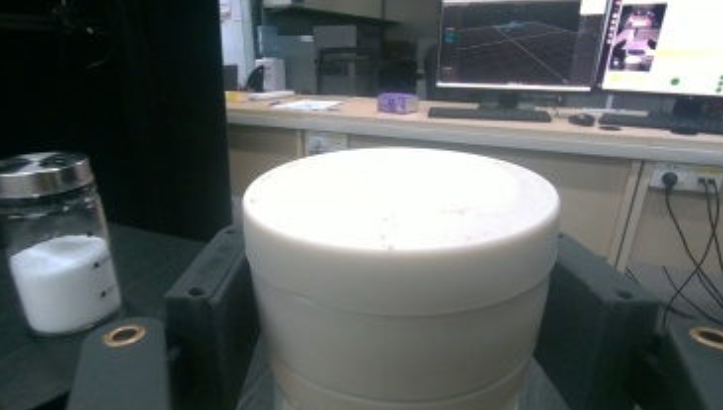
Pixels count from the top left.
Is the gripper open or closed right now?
Open, around the white container
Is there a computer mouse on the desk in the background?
Yes, there is a mouse on the desk.
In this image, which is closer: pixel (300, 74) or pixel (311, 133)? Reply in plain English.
Pixel (311, 133), it seems.
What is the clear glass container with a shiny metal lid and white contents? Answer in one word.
Jar
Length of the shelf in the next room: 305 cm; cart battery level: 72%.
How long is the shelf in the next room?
305 cm
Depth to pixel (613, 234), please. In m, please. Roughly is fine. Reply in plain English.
The depth is 1.4 m.
